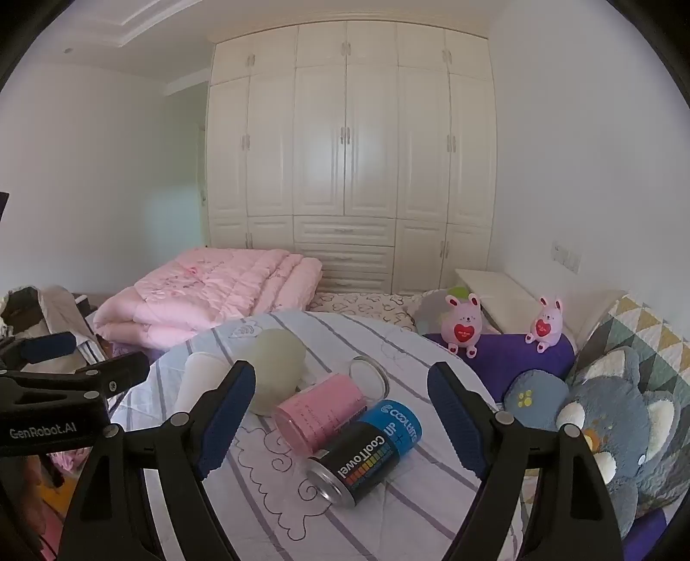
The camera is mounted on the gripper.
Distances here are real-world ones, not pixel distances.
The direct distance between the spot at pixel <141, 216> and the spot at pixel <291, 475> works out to 2.90 metres.
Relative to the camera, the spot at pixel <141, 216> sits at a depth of 2.09 metres.
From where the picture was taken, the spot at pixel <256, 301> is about 1.08 metres away.
